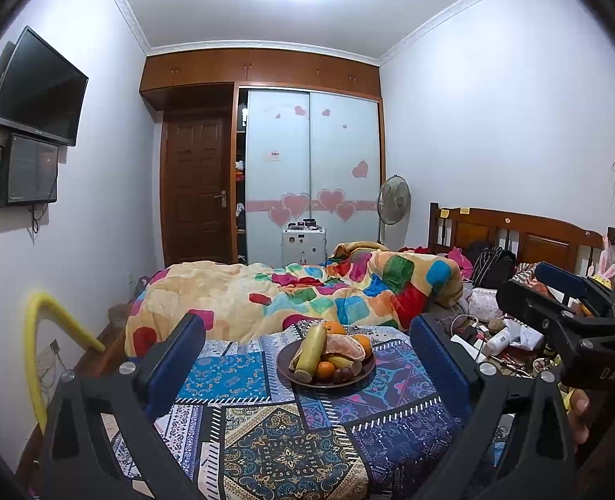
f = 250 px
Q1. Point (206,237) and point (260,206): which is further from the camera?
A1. point (206,237)

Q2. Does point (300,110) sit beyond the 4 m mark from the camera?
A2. no

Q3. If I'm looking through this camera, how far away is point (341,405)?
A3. 0.35 m

